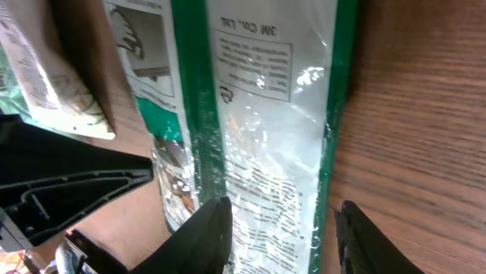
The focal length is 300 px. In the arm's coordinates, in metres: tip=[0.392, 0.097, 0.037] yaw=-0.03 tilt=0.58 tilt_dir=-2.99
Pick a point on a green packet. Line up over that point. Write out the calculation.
Green packet: pixel (233, 9)
Going straight down, the gripper lands at: (327, 152)
Offset right in the image ≈ -0.037 m
Offset up in the image ≈ 0.054 m
Image right, in the arm's axes = (cos(yaw), sin(yaw)) = (cos(-0.03), sin(-0.03)) = (1.000, -0.030)
Image up, in the arm's axes = (-sin(yaw), cos(yaw)) = (0.030, 1.000)
Move = offset right × image right + offset up × image up = -0.037 × (1.000, -0.030) + 0.054 × (0.030, 1.000) = (-0.035, 0.055) m
Target = tip + move = (0.392, 0.097) + (-0.035, 0.055) = (0.357, 0.152) m
Length of the move = √((-0.035)² + 0.055²) = 0.065 m
Lined up before moving (within 0.02 m)? 0.065 ≥ 0.02, so no
